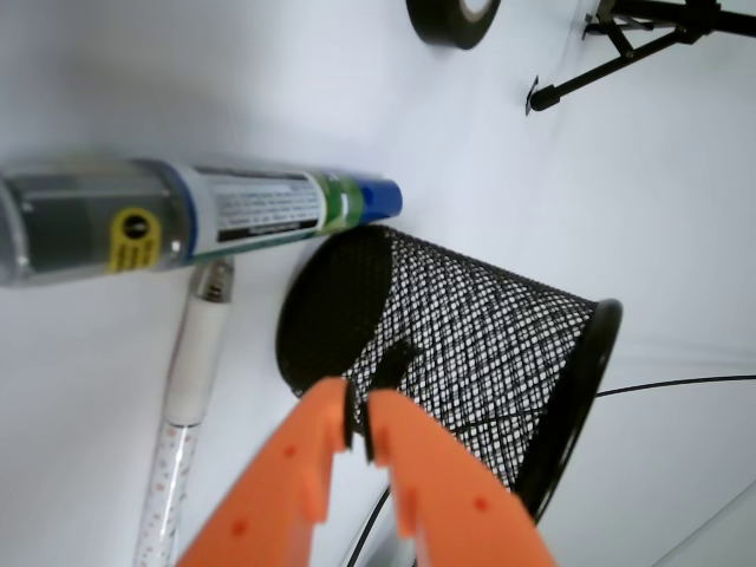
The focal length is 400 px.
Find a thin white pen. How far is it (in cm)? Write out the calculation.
Pixel: (190, 391)
Edge pixels: (162, 407), (203, 416)
Size in the image = sqrt((203 - 162)**2 + (416 - 407)**2) = 42 px
Real size ~ 1.2 cm
Distance from the camera = focal length * real size / size in the image = 400 * 1.2 / 42 = 11.4 cm
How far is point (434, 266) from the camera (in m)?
0.14
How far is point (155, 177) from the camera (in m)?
0.07
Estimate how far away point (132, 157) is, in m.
0.08
